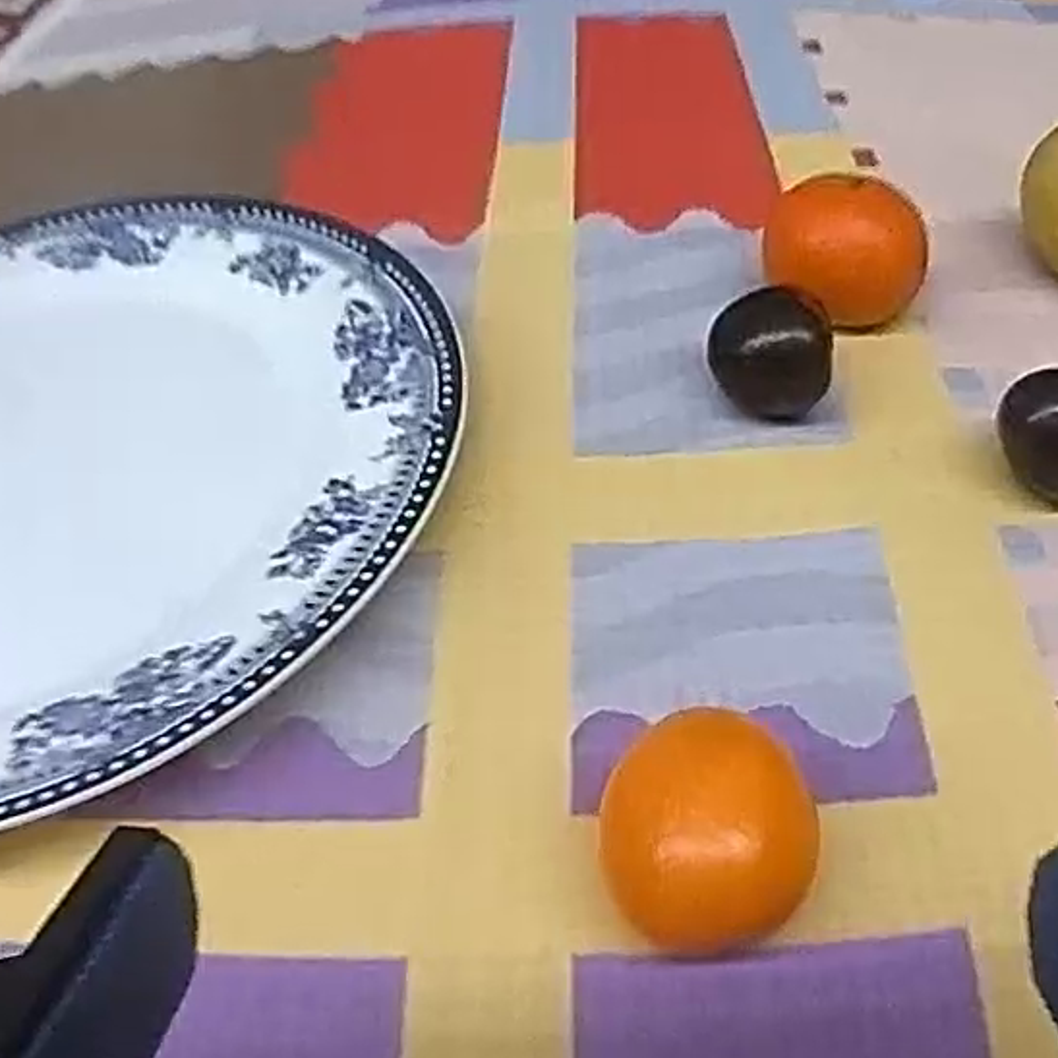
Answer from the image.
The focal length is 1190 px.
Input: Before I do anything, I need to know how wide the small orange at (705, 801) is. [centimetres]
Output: About 3.1 centimetres
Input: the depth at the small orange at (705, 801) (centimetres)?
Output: About 16.1 centimetres
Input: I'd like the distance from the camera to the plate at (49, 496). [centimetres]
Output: About 24.5 centimetres
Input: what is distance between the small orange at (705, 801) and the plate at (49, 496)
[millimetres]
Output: About 168 millimetres
